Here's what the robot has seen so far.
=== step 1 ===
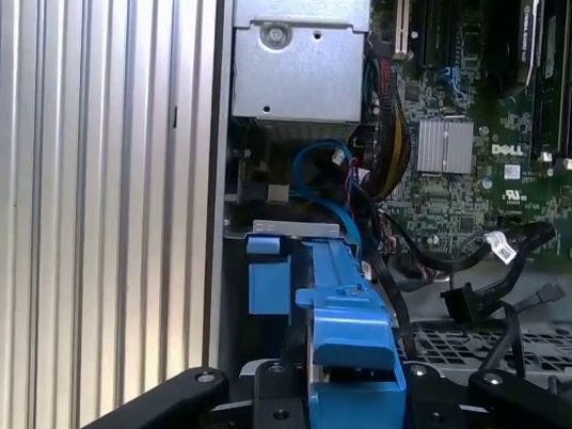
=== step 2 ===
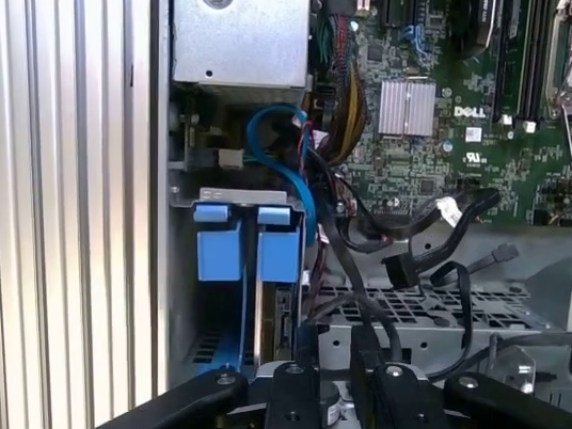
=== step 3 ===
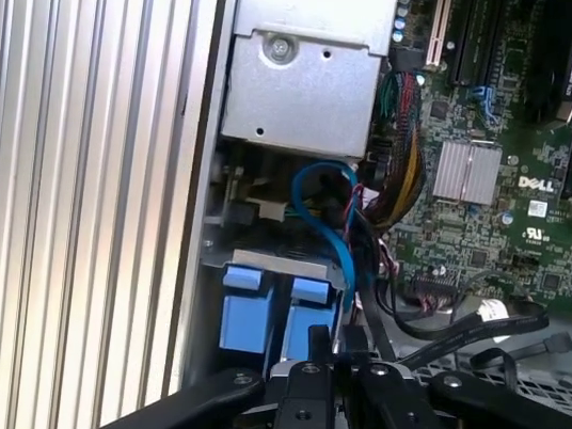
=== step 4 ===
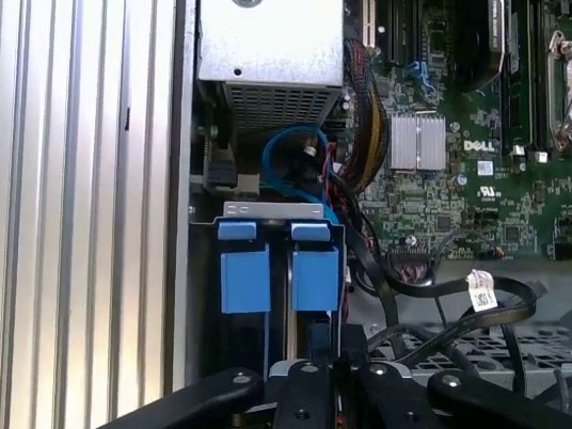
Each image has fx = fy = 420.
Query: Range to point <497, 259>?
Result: Around 0.335m.
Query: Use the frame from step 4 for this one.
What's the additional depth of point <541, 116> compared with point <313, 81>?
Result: Around 0.152m.
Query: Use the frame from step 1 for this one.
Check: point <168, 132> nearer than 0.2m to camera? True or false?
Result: False.
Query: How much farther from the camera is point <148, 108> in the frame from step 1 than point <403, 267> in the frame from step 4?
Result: 0.055m.
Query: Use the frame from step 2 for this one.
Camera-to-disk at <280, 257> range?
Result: Around 0.219m.
